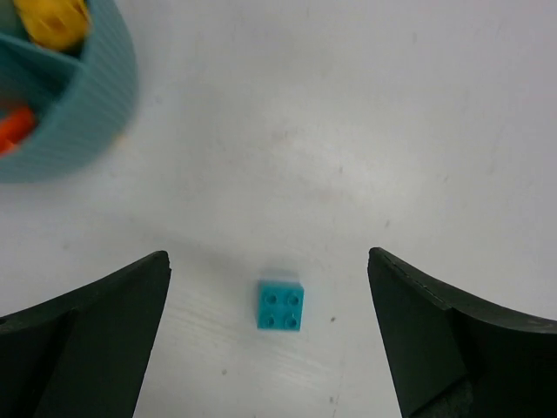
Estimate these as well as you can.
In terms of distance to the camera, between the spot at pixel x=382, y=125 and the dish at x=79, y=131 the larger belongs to the spot at pixel x=382, y=125.
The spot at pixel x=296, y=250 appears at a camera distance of 26.5 centimetres.
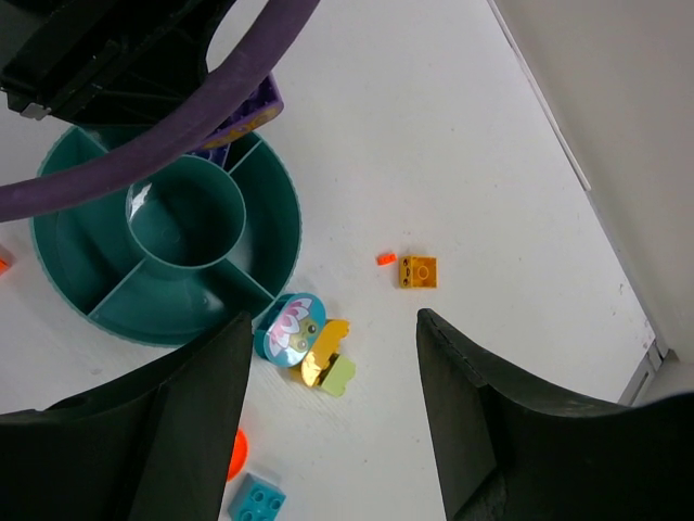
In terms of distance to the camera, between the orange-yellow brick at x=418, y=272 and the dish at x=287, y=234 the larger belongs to the orange-yellow brick.
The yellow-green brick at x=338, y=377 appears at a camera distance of 35.6 centimetres.
